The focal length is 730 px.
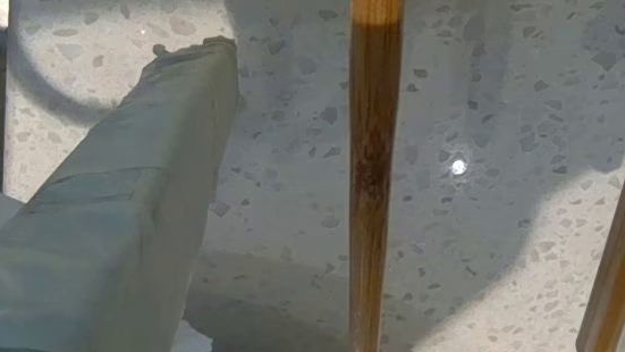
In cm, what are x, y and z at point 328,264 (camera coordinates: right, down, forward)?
(0.5, 2.3, 19.5)

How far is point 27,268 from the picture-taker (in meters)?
0.087

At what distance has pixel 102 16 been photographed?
15.5 cm

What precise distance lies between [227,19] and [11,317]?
0.088 meters

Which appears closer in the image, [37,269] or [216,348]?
[37,269]

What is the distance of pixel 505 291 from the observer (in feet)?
0.661

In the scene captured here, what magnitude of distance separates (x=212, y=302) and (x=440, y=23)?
98mm

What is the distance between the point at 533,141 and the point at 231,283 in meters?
0.087

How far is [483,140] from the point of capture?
172 millimetres

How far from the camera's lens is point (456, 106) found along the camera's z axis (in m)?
0.167

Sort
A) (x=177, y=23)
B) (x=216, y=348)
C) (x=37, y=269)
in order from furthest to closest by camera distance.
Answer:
1. (x=216, y=348)
2. (x=177, y=23)
3. (x=37, y=269)

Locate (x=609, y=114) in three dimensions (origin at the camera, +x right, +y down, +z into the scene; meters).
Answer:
(0.070, -0.015, 0.166)

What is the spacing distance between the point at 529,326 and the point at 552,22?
0.318ft

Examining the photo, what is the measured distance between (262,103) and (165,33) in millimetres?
26

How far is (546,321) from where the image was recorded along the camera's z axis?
0.684 ft

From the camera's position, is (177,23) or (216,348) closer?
(177,23)

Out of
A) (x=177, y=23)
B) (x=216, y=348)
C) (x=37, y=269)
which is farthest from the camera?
(x=216, y=348)

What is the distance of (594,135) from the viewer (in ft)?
0.557

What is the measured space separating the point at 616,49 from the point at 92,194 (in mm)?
116

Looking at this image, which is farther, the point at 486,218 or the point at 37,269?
the point at 486,218

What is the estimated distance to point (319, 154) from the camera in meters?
0.175

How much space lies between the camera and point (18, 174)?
0.181m

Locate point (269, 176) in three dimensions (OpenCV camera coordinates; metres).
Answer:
(-0.010, 0.000, 0.179)
